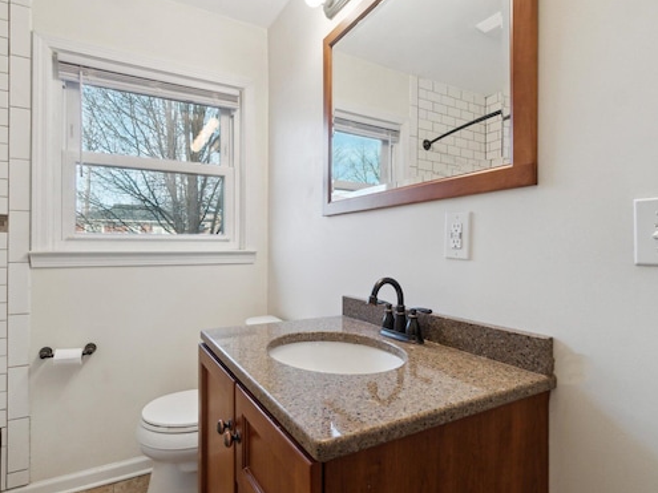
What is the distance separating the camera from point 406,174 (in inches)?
46.8

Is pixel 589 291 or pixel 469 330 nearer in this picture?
pixel 589 291

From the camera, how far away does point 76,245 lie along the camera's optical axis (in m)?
1.78

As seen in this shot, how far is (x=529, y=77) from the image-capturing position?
0.82 m

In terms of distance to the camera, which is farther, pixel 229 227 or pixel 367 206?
pixel 229 227

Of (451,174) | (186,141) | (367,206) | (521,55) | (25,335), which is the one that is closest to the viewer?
(521,55)

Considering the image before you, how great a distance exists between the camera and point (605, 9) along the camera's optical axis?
0.71 metres

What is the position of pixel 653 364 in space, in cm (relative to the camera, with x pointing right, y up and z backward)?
(55, -20, -64)

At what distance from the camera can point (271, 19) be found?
211cm

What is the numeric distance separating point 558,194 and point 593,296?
216 mm

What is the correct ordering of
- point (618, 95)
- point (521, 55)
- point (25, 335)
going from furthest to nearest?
point (25, 335) > point (521, 55) > point (618, 95)

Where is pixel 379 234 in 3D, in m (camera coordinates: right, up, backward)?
(0.17, 0.04, -1.29)

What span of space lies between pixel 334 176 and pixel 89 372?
1.48 metres

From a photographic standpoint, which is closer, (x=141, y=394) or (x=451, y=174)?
(x=451, y=174)

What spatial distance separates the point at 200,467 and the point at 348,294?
2.48ft

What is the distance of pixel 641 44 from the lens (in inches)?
25.9

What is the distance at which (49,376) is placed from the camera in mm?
1679

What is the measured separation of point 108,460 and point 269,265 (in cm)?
124

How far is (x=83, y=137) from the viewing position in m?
1.82

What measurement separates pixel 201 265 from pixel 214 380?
3.55ft

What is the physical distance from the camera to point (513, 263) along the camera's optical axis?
0.87 metres

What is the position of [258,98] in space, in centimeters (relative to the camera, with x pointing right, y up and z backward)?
(-42, 87, -218)

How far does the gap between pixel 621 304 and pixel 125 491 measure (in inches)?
82.2
